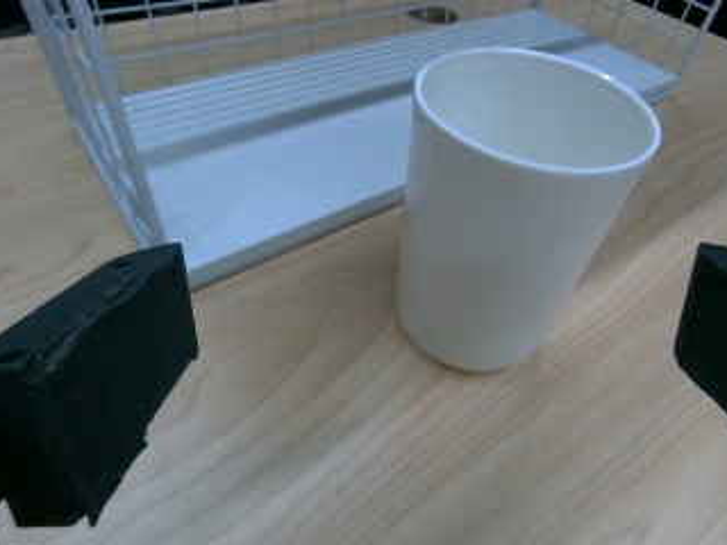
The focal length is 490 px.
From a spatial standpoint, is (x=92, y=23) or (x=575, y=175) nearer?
(x=575, y=175)

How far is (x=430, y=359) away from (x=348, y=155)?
124 mm

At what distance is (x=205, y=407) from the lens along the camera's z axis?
182 mm

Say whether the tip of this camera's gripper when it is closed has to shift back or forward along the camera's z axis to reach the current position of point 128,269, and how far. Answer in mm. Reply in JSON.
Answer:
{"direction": "back", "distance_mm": 31}

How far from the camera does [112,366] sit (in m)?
0.069

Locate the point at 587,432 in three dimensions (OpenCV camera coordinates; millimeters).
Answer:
(85, 61, 181)

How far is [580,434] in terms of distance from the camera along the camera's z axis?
0.180 meters

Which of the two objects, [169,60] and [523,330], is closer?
[523,330]

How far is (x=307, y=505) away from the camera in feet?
0.529

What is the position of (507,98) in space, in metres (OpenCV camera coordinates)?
(0.053, -0.063, 0.176)

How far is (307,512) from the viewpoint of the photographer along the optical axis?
16.0 cm

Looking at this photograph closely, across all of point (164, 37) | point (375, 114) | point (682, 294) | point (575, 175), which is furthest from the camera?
point (164, 37)

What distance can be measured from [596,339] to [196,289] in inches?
6.91

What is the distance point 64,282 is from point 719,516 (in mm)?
270

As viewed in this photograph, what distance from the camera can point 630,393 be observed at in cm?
19.2

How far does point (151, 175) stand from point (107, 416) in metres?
0.204

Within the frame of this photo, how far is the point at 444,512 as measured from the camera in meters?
0.161

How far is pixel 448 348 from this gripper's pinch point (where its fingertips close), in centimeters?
8.4

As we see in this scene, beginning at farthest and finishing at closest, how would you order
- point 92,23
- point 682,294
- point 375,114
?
point 375,114 > point 682,294 > point 92,23

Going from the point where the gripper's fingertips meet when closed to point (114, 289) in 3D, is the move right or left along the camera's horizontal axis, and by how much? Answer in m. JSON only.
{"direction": "left", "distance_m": 0.054}

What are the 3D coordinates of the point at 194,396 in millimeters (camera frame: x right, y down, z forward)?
(-62, 45, 185)

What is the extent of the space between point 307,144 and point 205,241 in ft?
0.283

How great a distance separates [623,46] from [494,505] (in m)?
0.452

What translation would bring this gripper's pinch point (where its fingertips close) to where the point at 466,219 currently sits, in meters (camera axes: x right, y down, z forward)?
(0.012, -0.018, 0.031)

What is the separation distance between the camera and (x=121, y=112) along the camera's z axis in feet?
0.536

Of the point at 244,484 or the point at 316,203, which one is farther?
the point at 316,203

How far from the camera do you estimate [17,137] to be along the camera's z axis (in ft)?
0.952
